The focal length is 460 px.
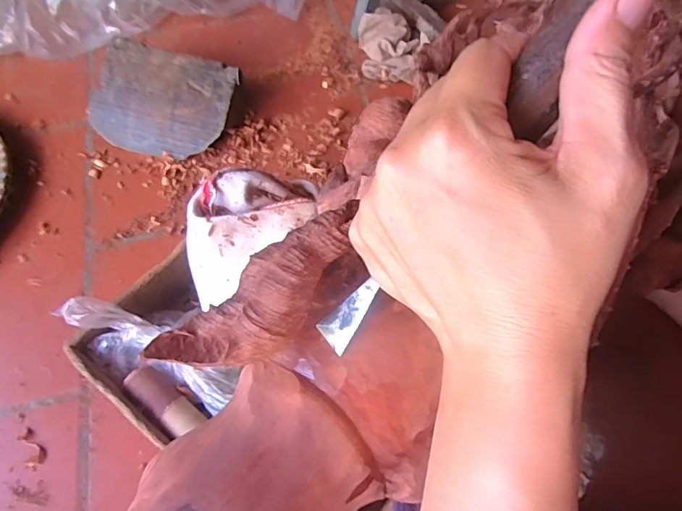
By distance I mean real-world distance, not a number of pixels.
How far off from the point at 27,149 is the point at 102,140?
0.332 ft

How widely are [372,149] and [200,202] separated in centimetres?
17.3

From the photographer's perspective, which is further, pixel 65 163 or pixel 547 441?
pixel 65 163

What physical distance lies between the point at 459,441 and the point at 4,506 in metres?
0.493

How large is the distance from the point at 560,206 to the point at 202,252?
0.314 metres

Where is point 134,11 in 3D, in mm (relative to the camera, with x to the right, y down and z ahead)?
(-329, -389, 740)

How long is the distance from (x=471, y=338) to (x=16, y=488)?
1.654 feet

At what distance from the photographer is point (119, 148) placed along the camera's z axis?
64.2cm

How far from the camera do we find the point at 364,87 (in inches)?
27.89

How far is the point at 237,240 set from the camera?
15.46 inches

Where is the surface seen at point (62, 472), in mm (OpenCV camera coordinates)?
(-275, 214, 459)

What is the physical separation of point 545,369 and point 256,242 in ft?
0.949

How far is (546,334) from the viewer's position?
0.461ft

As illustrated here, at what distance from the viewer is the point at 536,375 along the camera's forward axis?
14.0 cm

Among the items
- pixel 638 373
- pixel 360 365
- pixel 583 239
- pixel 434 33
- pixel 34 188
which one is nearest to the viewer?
pixel 583 239

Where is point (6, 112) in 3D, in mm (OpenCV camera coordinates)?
(-481, -206, 668)

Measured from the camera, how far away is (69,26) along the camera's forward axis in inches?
29.09

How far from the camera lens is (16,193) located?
60.0 centimetres

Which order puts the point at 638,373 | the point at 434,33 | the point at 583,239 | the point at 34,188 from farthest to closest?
the point at 434,33, the point at 34,188, the point at 638,373, the point at 583,239

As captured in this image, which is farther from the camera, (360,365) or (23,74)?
(23,74)

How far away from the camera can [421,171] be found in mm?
141

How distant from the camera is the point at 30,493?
0.447 m

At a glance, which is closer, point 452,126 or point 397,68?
point 452,126
